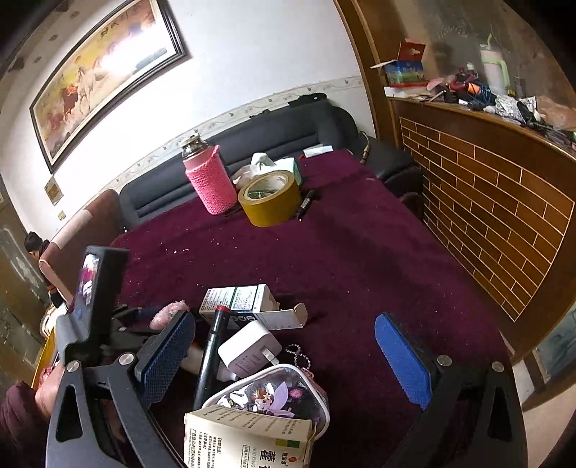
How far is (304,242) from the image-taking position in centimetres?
31.1

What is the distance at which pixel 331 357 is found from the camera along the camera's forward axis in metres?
0.18

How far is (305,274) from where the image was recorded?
26.6 cm

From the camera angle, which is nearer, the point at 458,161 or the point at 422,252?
the point at 422,252

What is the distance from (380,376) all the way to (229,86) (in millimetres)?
1728

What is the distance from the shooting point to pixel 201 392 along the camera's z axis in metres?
0.16

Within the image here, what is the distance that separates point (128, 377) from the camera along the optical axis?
0.05 meters

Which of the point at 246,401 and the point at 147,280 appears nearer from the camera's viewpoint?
the point at 246,401

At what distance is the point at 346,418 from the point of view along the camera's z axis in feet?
0.43

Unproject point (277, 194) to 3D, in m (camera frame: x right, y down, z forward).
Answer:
(-0.012, -0.084, 0.344)

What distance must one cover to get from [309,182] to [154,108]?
1606 mm

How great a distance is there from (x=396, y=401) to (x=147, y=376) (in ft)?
0.56

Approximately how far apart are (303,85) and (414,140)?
36.33 inches

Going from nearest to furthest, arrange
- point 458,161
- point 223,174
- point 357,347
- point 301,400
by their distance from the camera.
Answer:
point 301,400, point 357,347, point 223,174, point 458,161

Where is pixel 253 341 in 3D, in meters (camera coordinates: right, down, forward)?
(-0.026, 0.079, 0.172)

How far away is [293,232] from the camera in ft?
1.10

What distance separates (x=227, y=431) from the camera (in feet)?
0.28

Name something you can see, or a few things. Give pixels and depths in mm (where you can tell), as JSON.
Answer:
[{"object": "white charger", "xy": [248, 346], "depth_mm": 171}, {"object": "toy", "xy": [169, 313]}, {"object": "brick-pattern counter", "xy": [486, 202]}, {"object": "beige medicine box", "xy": [248, 439]}, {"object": "black pen", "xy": [212, 349], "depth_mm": 180}, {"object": "clear cartoon pouch", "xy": [274, 392]}]
